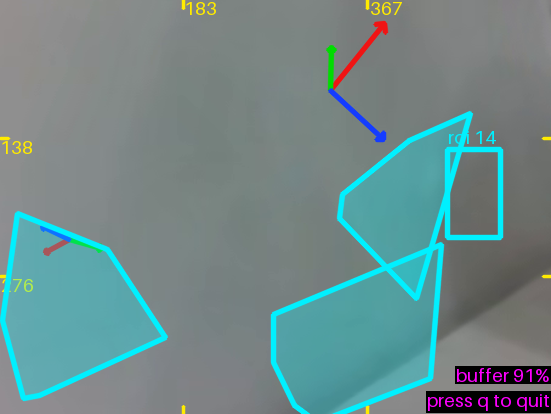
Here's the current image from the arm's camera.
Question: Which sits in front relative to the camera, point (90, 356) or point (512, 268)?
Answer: point (90, 356)

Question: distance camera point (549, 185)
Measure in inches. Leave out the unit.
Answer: 17.8

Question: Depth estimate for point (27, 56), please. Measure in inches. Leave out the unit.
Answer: 11.5

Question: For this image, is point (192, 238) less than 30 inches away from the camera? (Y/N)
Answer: Y

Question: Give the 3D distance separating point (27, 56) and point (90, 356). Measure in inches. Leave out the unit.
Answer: 5.1

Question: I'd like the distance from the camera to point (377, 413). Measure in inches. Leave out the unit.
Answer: 14.2

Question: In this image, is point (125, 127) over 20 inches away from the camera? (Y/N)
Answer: N

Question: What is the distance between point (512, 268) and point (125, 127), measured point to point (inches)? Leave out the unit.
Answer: 9.9

